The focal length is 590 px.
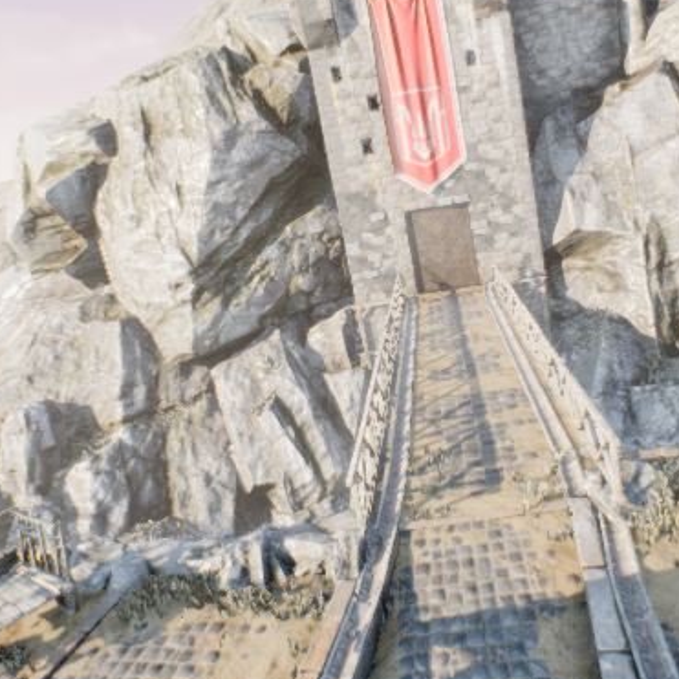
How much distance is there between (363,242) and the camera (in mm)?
27227

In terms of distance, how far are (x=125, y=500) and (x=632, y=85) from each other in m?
29.4

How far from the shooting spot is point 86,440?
29333 millimetres

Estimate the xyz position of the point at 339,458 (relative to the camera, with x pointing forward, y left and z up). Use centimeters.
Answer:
(2735, -13, -518)

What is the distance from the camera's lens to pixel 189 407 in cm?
2968

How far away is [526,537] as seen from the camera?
970 centimetres

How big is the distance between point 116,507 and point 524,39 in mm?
28364

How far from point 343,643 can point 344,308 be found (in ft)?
72.7

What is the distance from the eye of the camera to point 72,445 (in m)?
29.2

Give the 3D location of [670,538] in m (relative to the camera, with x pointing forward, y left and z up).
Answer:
(8.70, -4.95, -2.93)

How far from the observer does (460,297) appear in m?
25.4

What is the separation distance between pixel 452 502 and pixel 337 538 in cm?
215

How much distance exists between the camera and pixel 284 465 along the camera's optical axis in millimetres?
27688

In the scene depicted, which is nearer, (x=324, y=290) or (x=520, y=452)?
(x=520, y=452)

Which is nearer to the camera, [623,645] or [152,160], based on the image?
[623,645]

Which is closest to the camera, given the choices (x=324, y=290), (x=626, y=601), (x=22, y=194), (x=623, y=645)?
(x=623, y=645)

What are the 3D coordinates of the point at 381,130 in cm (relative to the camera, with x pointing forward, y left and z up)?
(2557, -194, 953)

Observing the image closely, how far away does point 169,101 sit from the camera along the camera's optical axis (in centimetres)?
2842

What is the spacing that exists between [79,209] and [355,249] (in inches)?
602

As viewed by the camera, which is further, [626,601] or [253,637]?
[253,637]

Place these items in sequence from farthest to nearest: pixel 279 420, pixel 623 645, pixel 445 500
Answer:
pixel 279 420 > pixel 445 500 > pixel 623 645

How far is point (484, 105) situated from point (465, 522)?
66.2 feet

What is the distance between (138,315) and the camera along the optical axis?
31.2m
